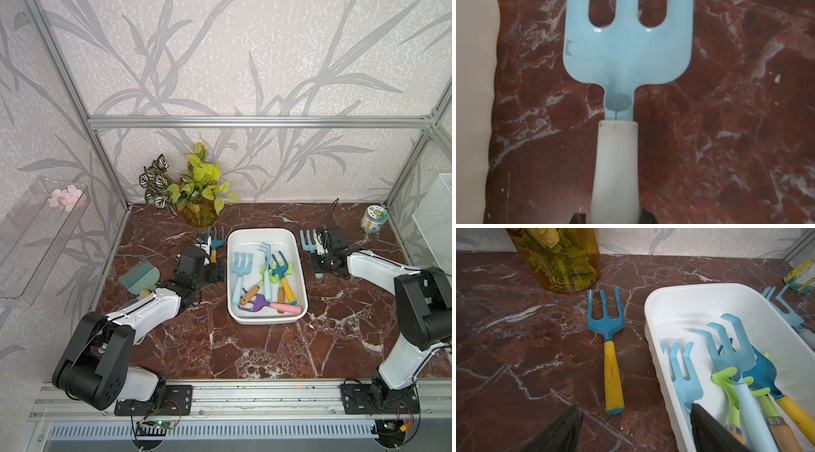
i need the depth for the light blue hand rake near <626, 50>
A: 28.6 cm B: 14.4 cm C: 20.3 cm D: 40.3 cm
B
In three-dimensional space, how far apart are point <741, 3> and the light blue hand rake near <626, 50>?
A: 8.7 cm B: 18.0 cm C: 2.0 cm D: 4.2 cm
A
Let me check the distance from point <707, 100> to point <631, 213>.
A: 1.0 cm B: 4.5 cm C: 9.7 cm D: 2.1 cm
C
How far does the camera sit from point <701, 54>?
A: 15.1 cm B: 31.9 cm
A
What's the camera's distance to point <631, 213>?
A: 5.2 cm B: 11.6 cm C: 7.8 cm D: 17.3 cm
C
How distant is point <524, 117> from point <490, 15>?
A: 6.5 cm B: 3.4 cm C: 12.3 cm D: 23.3 cm
A
Say the depth of point <524, 117>.
A: 24.1 cm B: 14.1 cm
B
